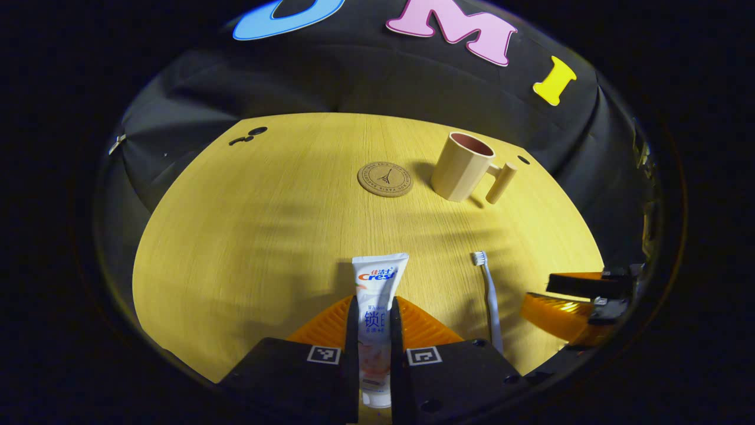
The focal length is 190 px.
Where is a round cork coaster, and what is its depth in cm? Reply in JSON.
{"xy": [384, 177], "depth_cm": 29.5}
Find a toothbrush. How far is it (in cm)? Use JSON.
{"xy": [481, 257], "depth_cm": 21.3}
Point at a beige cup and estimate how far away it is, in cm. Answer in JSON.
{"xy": [465, 161], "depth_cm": 22.2}
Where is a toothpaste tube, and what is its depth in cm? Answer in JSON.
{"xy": [378, 270], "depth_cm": 12.5}
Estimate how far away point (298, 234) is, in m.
0.21
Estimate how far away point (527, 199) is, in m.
0.34
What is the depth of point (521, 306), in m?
0.17
